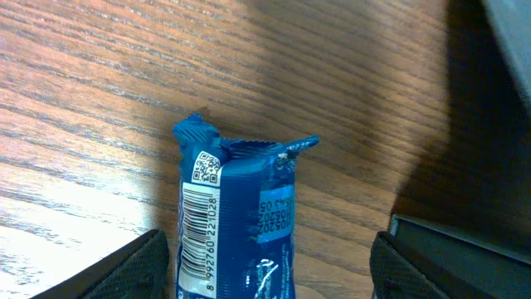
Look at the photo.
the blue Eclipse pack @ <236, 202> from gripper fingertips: 0.022 m
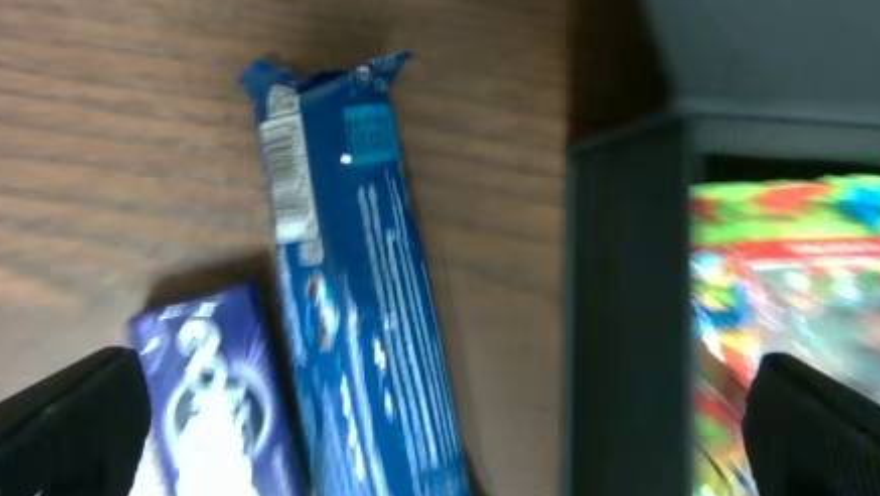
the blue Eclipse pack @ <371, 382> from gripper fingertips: 0.100 m
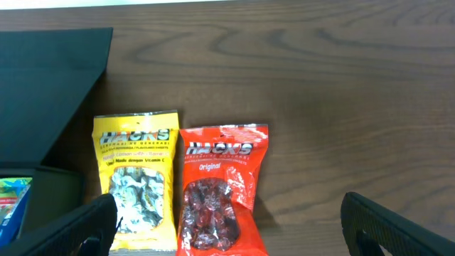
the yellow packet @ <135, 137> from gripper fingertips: 0.236 m
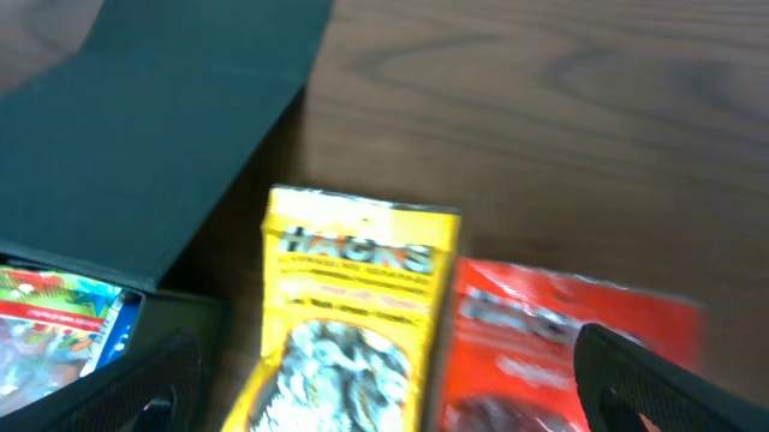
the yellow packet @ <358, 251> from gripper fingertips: 0.131 m
